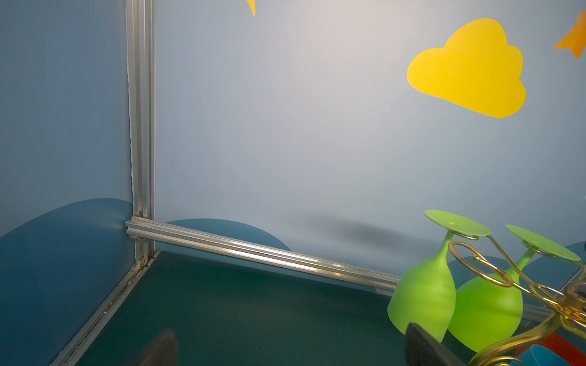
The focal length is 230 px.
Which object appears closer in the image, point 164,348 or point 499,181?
point 164,348

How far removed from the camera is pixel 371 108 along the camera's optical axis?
472 millimetres

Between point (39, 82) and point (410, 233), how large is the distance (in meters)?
0.716

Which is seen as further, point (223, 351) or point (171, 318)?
point (171, 318)

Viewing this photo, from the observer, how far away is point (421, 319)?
0.992 ft

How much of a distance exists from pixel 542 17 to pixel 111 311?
906 millimetres

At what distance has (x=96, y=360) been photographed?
31.8 centimetres

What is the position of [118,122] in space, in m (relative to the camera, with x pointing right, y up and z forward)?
(-0.320, 0.101, 0.420)

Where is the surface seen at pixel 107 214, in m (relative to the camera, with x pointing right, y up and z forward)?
(-0.355, -0.058, 0.422)

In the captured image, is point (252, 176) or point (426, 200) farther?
point (426, 200)

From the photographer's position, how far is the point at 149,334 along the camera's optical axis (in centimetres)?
37.2

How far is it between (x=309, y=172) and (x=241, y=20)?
11.38 inches

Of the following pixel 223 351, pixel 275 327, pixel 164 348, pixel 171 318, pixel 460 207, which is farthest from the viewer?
pixel 460 207

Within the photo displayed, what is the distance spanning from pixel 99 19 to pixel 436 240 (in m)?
0.793

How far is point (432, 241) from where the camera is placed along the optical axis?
590 millimetres

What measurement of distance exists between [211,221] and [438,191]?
548 millimetres

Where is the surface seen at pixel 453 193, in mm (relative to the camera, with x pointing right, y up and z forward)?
(378, -26, 543)

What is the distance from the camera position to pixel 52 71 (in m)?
0.294

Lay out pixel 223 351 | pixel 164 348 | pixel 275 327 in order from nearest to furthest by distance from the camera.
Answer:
1. pixel 164 348
2. pixel 223 351
3. pixel 275 327

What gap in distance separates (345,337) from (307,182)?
331mm

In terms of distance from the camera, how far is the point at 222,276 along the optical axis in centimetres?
52.3

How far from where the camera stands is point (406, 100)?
1.538 ft

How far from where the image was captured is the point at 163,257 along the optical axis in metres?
0.526
